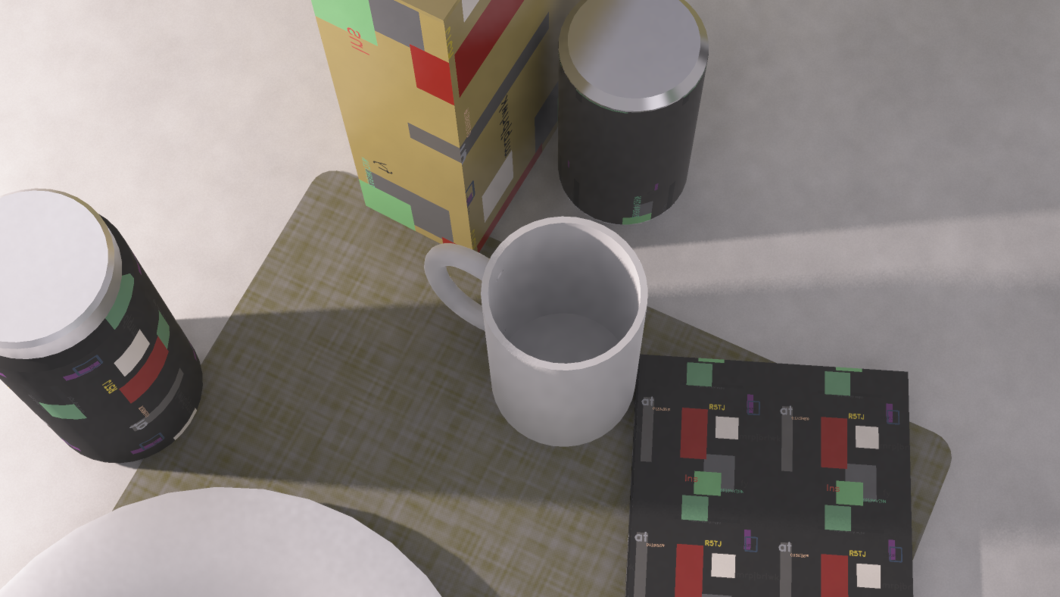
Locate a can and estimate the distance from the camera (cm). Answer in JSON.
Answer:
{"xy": [628, 105], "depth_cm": 64.1}

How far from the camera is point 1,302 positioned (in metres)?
0.57

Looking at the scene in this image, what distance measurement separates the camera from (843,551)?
67.4cm

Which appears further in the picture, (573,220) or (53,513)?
(53,513)

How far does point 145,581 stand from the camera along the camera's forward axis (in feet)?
2.21

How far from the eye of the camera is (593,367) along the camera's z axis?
611mm

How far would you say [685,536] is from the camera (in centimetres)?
67.8

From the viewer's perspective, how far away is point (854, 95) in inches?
30.61

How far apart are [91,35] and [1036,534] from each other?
0.54 m

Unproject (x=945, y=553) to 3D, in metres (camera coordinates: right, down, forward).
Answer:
(0.191, 0.117, 0.684)

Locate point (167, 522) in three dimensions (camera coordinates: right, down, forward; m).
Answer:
(-0.166, 0.102, 0.681)

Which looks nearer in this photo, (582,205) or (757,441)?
(757,441)

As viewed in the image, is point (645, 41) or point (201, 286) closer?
point (645, 41)

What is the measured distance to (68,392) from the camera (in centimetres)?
60.8

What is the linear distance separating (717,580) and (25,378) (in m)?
0.31

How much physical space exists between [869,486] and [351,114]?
29.0cm

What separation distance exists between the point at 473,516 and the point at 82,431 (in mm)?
180

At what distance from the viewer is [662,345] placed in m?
0.72
